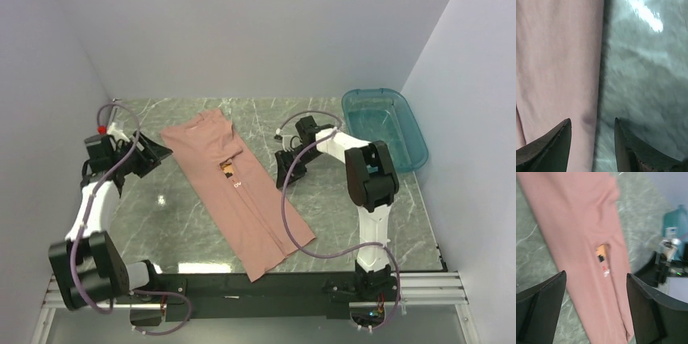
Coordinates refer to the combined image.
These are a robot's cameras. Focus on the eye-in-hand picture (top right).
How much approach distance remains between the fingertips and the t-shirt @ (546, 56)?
~0.054 m
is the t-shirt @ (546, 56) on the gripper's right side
No
